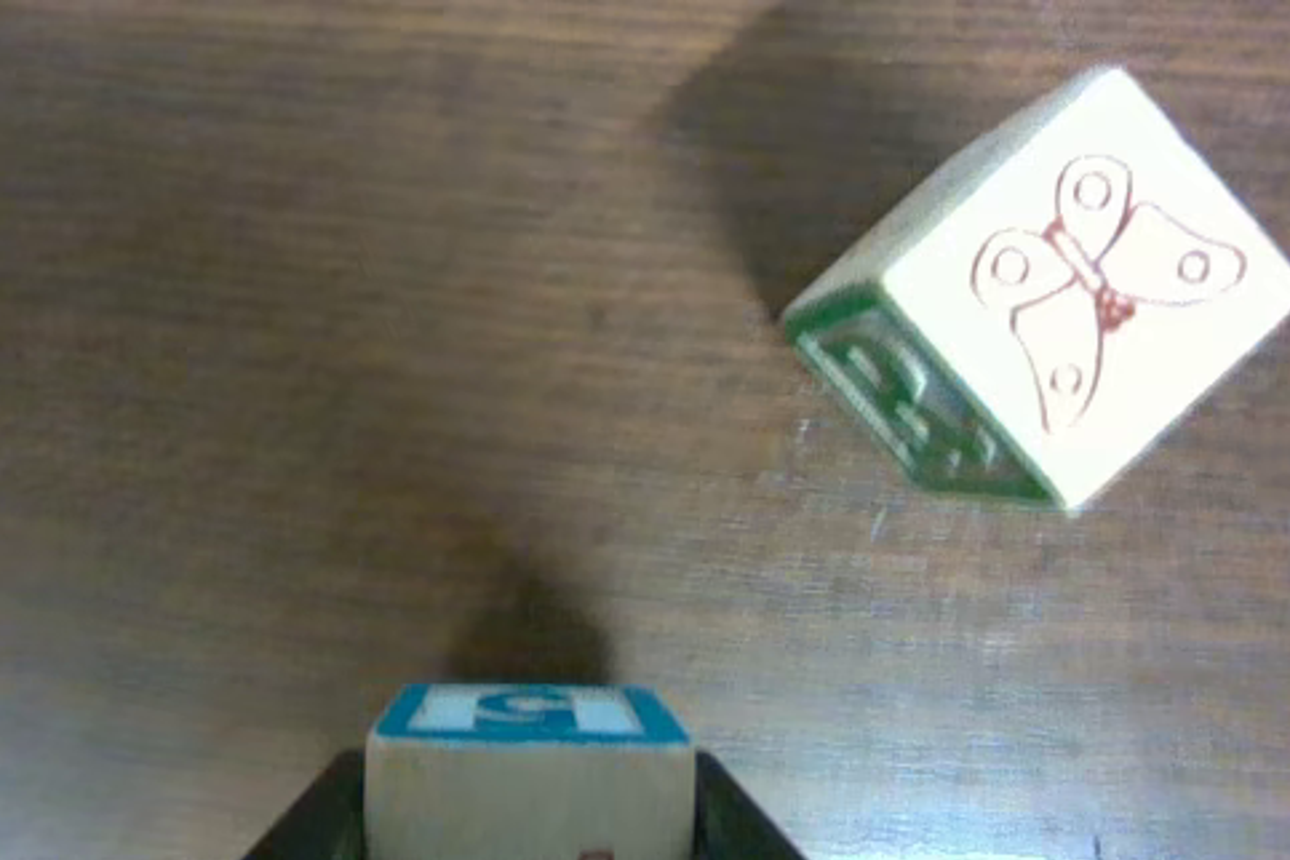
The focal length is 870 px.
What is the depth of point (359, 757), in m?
0.090
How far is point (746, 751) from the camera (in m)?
0.116
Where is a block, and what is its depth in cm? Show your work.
Pixel: (524, 775)
Edges: (367, 822), (693, 822)
Size in the image = 693 - 367 = 326 px
True size ≈ 2.9 cm
Distance = focal length × true size / size in the image = 870 × 2.9 / 326 = 7.7 cm
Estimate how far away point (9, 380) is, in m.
0.114
